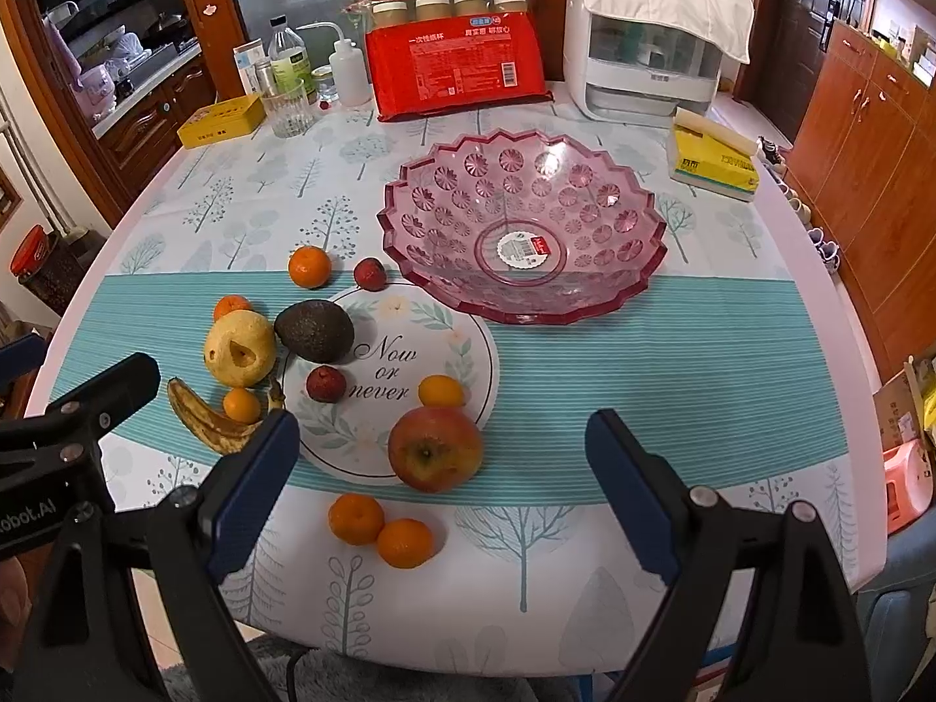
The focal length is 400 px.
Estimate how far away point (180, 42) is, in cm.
138.8
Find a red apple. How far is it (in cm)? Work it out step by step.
Pixel: (434, 446)
Endpoints: (387, 449), (482, 449)
Span in the image = 482 - 387 = 95 px
Real span ≈ 6.5 cm
Distance from the camera = focal length * real span / span in the image = 400 * 6.5 / 95 = 27.4 cm
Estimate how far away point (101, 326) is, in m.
0.41
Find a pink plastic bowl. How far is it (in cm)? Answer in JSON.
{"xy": [467, 213], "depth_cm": 43.9}
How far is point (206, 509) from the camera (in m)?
0.07
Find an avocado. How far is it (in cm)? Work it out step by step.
Pixel: (315, 331)
Endpoints: (301, 357), (329, 301)
Span in the image = sqrt((329 - 301)^2 + (357 - 301)^2) = 63 px
Real span ≈ 5.5 cm
Distance from the camera = focal length * real span / span in the image = 400 * 5.5 / 63 = 34.9 cm
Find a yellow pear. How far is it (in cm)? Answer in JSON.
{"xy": [238, 346], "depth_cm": 31.6}
